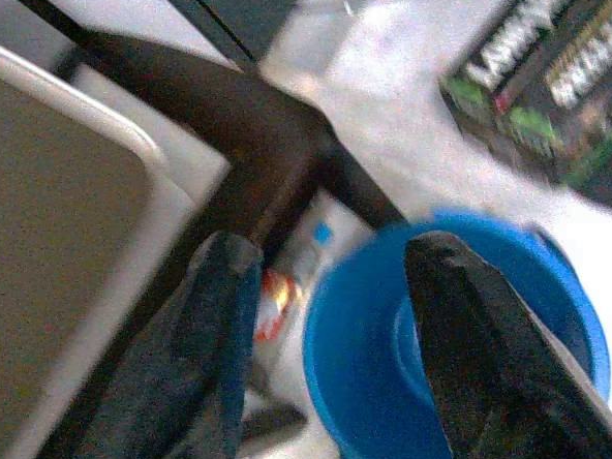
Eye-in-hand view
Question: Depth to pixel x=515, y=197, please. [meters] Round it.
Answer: 0.60m or so.

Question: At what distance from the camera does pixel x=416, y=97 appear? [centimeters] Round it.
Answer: Pixel x=416, y=97 sits about 70cm away.

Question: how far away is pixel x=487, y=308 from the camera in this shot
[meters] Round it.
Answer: Around 0.07m.

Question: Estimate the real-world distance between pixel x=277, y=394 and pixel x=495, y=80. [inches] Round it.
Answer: Around 22in.

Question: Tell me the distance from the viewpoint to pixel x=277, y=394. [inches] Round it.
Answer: About 28in from the camera.

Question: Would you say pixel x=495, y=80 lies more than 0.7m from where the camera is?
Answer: no

